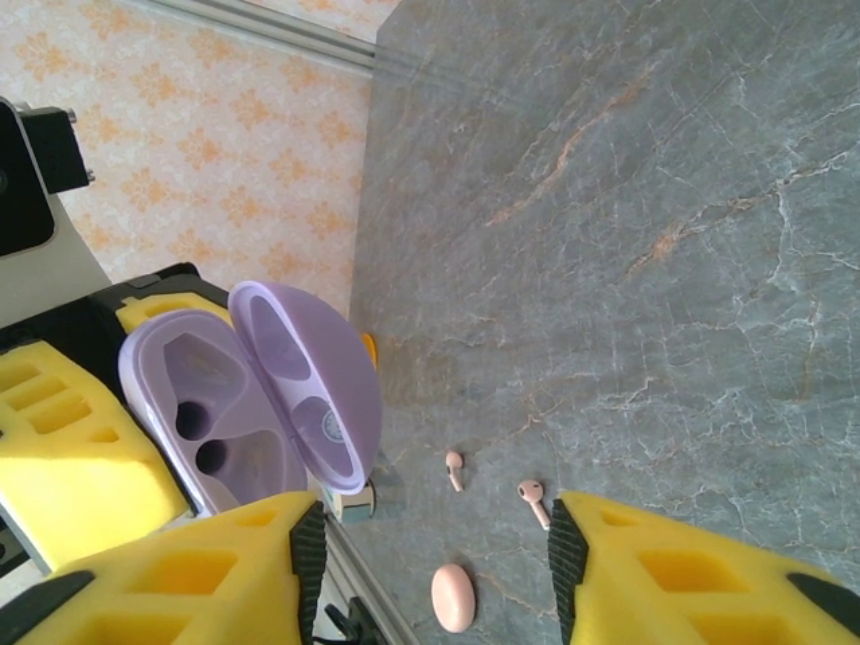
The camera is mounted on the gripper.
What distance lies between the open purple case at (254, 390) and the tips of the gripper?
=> Around 4.4 cm
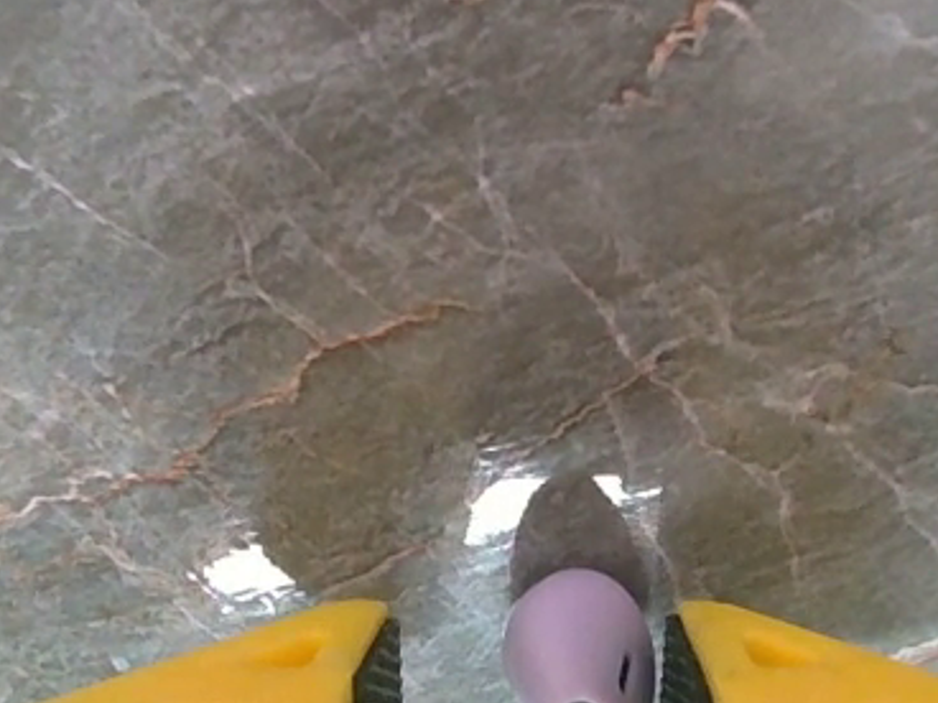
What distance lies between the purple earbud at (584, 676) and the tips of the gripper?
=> Around 0.9 cm
